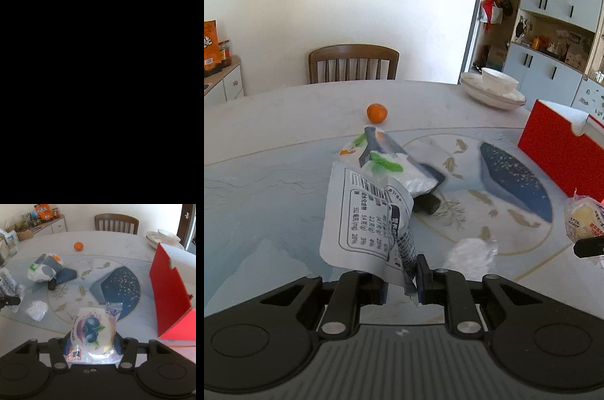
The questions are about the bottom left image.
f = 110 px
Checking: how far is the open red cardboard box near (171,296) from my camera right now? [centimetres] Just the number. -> 16.9
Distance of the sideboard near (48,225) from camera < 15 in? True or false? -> false
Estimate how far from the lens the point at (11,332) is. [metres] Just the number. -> 0.208
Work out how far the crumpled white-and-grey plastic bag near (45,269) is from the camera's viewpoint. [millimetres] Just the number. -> 255
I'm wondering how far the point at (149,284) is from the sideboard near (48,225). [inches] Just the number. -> 39.7
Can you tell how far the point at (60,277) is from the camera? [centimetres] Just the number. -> 31.4
